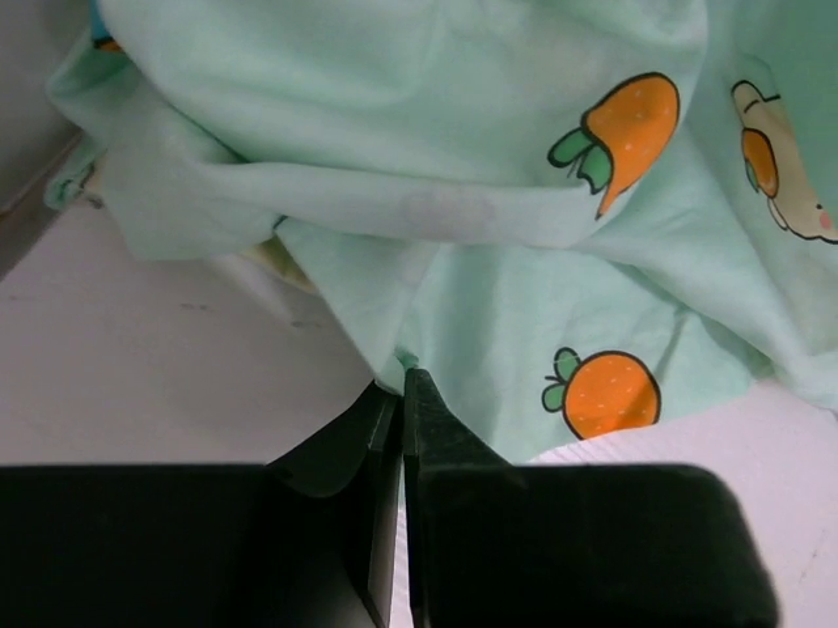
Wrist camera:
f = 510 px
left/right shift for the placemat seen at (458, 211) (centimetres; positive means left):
-1.3
